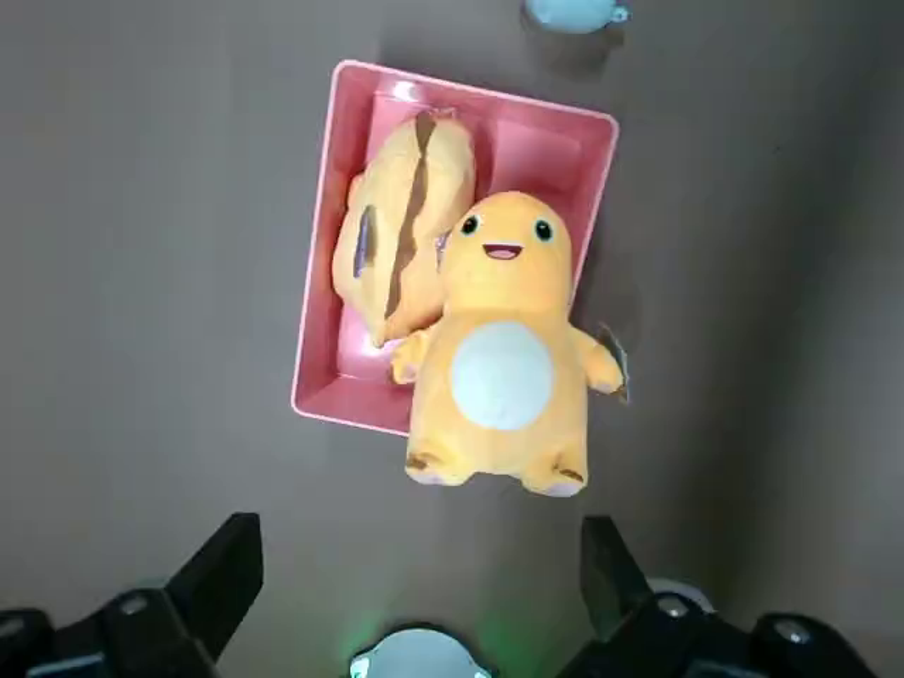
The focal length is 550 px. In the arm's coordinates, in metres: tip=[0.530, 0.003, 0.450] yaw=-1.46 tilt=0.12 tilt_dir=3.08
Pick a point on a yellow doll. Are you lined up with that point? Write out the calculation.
Yellow doll: pixel (503, 370)
Going straight down, the gripper lands at: (458, 318)
Error right in the picture ≈ 0.035 m
Error up in the picture ≈ -0.030 m
Picture right, in the arm's axes = (cos(yaw), sin(yaw)) = (cos(-1.46), sin(-1.46)) = (0.111, -0.994)
Picture up, in the arm's axes = (-sin(yaw), cos(yaw)) = (0.994, 0.111)
Move = error right * picture right + error up * picture up = 0.035 * (0.111, -0.994) + (-0.030) * (0.994, 0.111) = (-0.026, -0.038) m
New position = tip + move = (0.530, 0.003) + (-0.026, -0.038) = (0.504, -0.035) m
Length of the move = sqrt((-0.026)^2 + (-0.038)^2) = 0.046 m
Lined up (within 0.02 m)? 0.046 >= 0.02, so no
